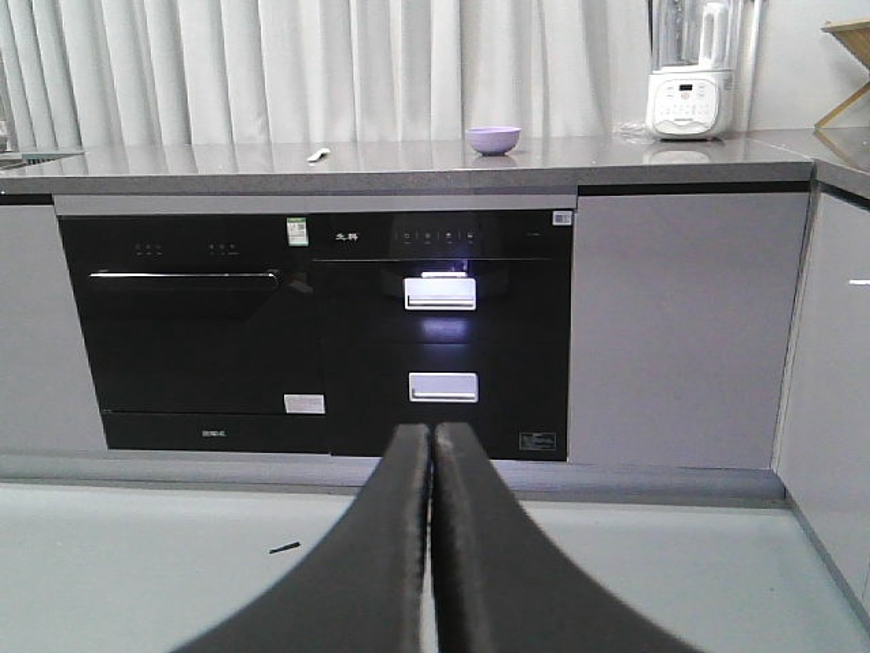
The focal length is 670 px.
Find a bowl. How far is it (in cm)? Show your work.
Location: (492, 138)
Opposite edges: (469, 141), (517, 141)
Size in the image = 517 - 469 = 48 px
Physical size ≈ 11.0 cm
Depth = focal length × physical size / size in the image = 670 × 11.0 / 48 = 153.5 cm
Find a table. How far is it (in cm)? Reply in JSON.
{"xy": [653, 166], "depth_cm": 135.0}
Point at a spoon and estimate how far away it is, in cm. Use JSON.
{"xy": [320, 155], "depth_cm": 168.2}
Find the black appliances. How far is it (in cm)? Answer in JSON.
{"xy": [190, 340], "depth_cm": 161.5}
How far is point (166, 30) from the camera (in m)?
2.018
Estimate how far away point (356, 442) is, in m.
1.675
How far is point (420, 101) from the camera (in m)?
1.976
